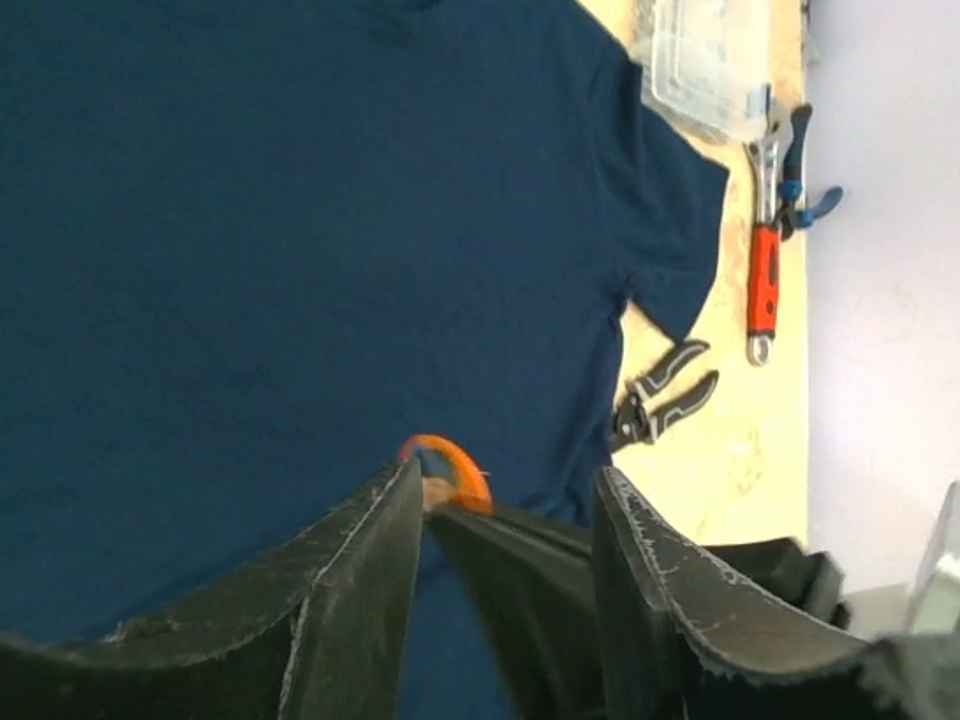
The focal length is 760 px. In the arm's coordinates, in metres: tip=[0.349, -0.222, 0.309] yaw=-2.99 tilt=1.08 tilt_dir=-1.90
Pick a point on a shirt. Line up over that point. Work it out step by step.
Shirt: at (256, 182)
Spot straight below the gripper: (129, 427)
Error right in the image ≈ 0.056 m
Error up in the image ≈ 0.131 m
Image right, in the arm's axes = (cos(yaw), sin(yaw)) = (cos(-2.99), sin(-2.99)) = (-0.989, -0.151)
Image up, in the arm's axes = (-sin(yaw), cos(yaw)) = (0.151, -0.989)
Move = error right · image right + error up · image up = 0.056 · (-0.989, -0.151) + 0.131 · (0.151, -0.989) = (-0.036, -0.138) m
Target = tip + move = (0.349, -0.222) + (-0.036, -0.138) = (0.313, -0.360) m
Length of the move = √((-0.036)² + (-0.138)²) = 0.143 m
Already lined up (within 0.02 m)? 0.143 ≥ 0.02, so no
